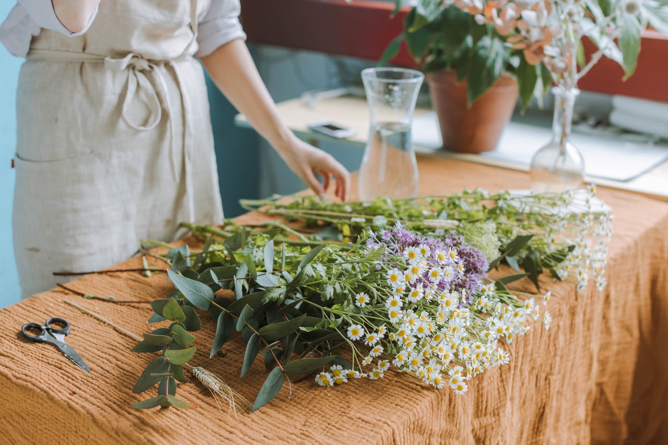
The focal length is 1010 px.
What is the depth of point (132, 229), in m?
1.898
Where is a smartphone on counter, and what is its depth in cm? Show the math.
Position in the image: (332, 130)
Edges: (309, 125), (355, 133)
Apparent size = sqrt((355 - 309)^2 + (133 - 125)^2) = 47 px
Actual size: about 12.1 cm
Depth = focal length * actual size / apparent size = 1010 * 12.1 / 47 = 260.0 cm
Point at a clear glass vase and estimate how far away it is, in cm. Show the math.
Position in the image: (390, 133)
Edges: (386, 196), (393, 68)
Apparent size = sqrt((393 - 386)^2 + (196 - 68)^2) = 128 px
Actual size: about 24.3 cm
Depth = focal length * actual size / apparent size = 1010 * 24.3 / 128 = 191.7 cm
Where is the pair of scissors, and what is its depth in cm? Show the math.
Position in the image: (54, 338)
Edges: (27, 323), (90, 368)
Apparent size = sqrt((90 - 27)^2 + (368 - 323)^2) = 77 px
Actual size: about 11.6 cm
Depth = focal length * actual size / apparent size = 1010 * 11.6 / 77 = 152.2 cm
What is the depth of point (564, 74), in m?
1.936
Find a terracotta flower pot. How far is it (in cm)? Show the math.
Position in the image: (473, 118)
Edges: (431, 101), (508, 121)
Apparent size = sqrt((508 - 431)^2 + (121 - 101)^2) = 80 px
Actual size: about 18.7 cm
Depth = focal length * actual size / apparent size = 1010 * 18.7 / 80 = 236.1 cm
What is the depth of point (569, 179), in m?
1.986
